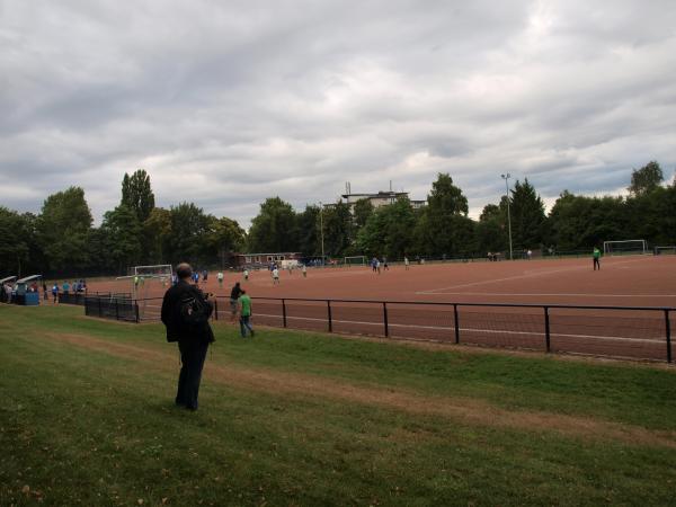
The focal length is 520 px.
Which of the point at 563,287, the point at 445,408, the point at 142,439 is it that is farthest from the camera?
the point at 563,287

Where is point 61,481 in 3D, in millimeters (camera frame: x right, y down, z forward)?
(-2228, 1838, 4199)

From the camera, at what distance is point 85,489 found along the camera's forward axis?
4.08 metres

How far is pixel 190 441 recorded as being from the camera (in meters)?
5.10

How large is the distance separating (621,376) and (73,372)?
9796mm

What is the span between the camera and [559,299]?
21625 mm

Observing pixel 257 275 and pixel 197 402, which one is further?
pixel 257 275

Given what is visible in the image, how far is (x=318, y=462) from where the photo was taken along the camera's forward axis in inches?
185

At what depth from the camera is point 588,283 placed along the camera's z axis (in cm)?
2853

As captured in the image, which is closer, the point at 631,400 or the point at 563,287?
the point at 631,400

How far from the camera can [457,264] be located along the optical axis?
7175 cm

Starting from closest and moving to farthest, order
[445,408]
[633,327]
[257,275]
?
1. [445,408]
2. [633,327]
3. [257,275]

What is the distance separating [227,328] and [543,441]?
14.8 meters

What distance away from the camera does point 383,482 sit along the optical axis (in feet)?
14.3

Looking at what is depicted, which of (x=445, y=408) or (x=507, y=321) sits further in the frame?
(x=507, y=321)

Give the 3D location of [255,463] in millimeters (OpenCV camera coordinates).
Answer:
(-732, 1858, 4609)

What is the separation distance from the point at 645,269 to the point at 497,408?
34662 millimetres

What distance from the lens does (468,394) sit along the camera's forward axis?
8945 millimetres

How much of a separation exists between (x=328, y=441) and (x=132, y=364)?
6866mm

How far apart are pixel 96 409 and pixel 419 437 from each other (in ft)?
12.6

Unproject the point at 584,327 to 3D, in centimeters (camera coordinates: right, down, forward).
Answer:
(635, 190, 1345)

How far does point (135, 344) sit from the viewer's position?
1641cm

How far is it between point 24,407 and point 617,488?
646 centimetres
